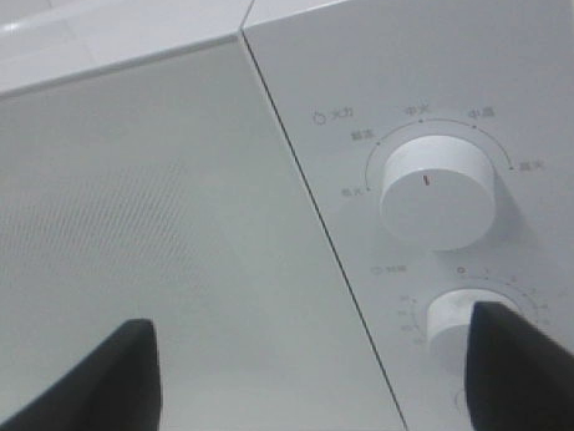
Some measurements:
Compared with the larger white power knob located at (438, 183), which side is the microwave located at (291, 143) on in the image, left or right?
Left
Is the larger white power knob narrow enough to fit between fingers that open to 5 cm?
Yes
